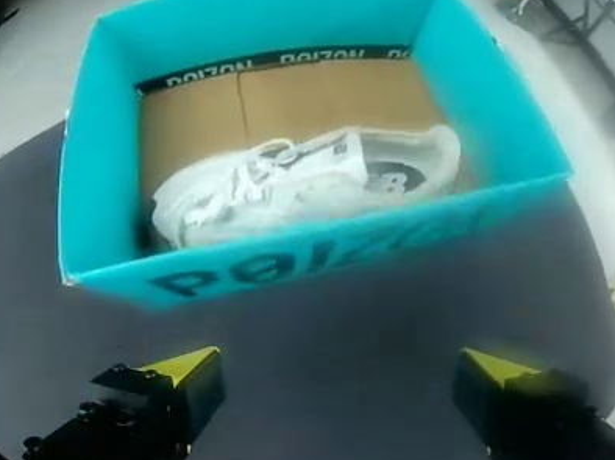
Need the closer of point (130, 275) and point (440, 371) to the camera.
Point (130, 275).

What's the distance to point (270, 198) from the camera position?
About 10.1 in.

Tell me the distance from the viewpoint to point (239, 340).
About 12.2 in.

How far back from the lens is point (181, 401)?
About 3.1 in.

